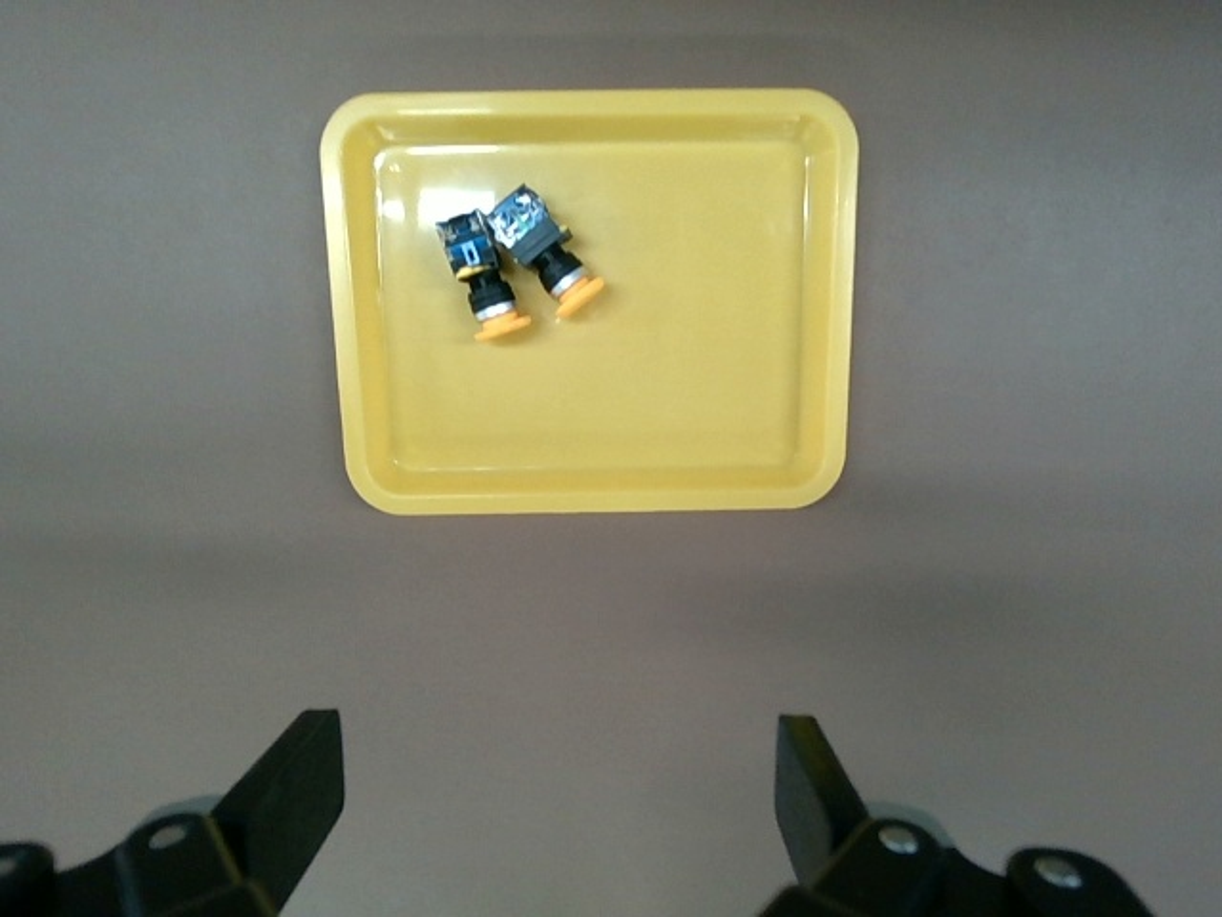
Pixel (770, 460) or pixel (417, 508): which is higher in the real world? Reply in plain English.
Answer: Pixel (417, 508) is higher.
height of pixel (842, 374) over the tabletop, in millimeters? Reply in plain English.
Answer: It's 16 millimetres up.
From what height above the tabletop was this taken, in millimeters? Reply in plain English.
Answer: It's 512 millimetres up.
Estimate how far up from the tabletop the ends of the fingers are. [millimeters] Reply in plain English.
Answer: The drop is 362 millimetres.
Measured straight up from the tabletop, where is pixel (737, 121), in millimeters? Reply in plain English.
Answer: It's 16 millimetres up.
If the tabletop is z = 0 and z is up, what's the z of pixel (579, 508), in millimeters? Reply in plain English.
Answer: Its height is 19 millimetres.
